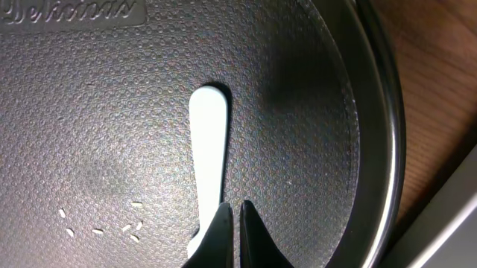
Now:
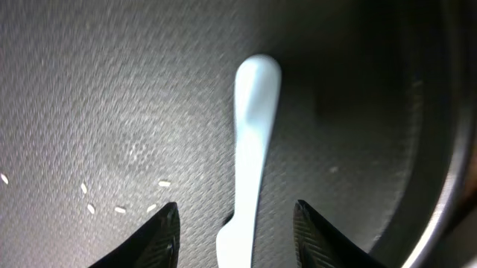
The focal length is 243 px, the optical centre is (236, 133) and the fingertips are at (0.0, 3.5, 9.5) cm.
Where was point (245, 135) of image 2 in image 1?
[204, 154]
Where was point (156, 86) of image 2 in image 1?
[121, 118]
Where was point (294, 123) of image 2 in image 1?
[248, 142]
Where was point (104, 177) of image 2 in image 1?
[80, 202]
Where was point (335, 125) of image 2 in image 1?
[285, 142]
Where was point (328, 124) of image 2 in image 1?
[279, 142]
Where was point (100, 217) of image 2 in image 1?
[79, 239]
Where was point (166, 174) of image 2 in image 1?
[137, 196]
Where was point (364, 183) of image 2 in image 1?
[318, 193]
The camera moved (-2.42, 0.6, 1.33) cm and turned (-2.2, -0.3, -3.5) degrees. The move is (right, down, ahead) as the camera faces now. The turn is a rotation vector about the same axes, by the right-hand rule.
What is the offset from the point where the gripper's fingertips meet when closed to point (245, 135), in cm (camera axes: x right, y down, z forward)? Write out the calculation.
Same point in image 1: (204, 154)
Lens distortion: small
Without the rotation = (204, 154) rotated by (2.2, 0.3, 3.5) degrees = (204, 143)
Parallax in x = 204 − 245 = -41 px
Pixels from centre = 204 − 236 = -32 px
Depth = (focal length × move right − pixels from centre × move ahead) / parallax = (243 × (-2.42) − (-32) × 1.33) / (-41) = (-588.06 − (-42.56)) / (-41) = -545.5 / (-41) = 13.3 cm
Right of the camera = (x − centre x) × depth / focal length = (245 − 236) × 13.3 / 243 = 0.5 cm
Down from the camera = (y − centre y) × depth / focal length = (135 − 133) × 13.3 / 243 = 0.1 cm
From the fingertips = (right, down, depth) − fingertips = (0.5, 0.1, 13.3) − (0.0, 3.5, 9.5) = (0.5, -3.4, 3.8) cm
Would closing now pinch that exact spot? no
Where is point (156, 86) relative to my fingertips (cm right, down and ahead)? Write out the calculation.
Same point in image 1: (121, 118)
Lens distortion: small
Without the rotation = (121, 118) rotated by (2.2, 0.3, 3.5) degrees = (124, 102)
Parallax in x = 124 − 156 = -32 px
Pixels from centre = 124 − 236 = -112 px
Depth = (focal length × move right − pixels from centre × move ahead) / parallax = (243 × (-2.42) − (-112) × 1.33) / (-32) = (-588.06 − (-148.96)) / (-32) = -439.1 / (-32) = 13.7 cm
Right of the camera = (x − centre x) × depth / focal length = (156 − 236) × 13.7 / 243 = -4.5 cm
Down from the camera = (y − centre y) × depth / focal length = (86 − 133) × 13.7 / 243 = -2.6 cm
From the fingertips = (right, down, depth) − fingertips = (-4.5, -2.6, 13.7) − (0.0, 3.5, 9.5) = (-4.5, -6.1, 4.2) cm
Would closing now pinch that exact spot? no
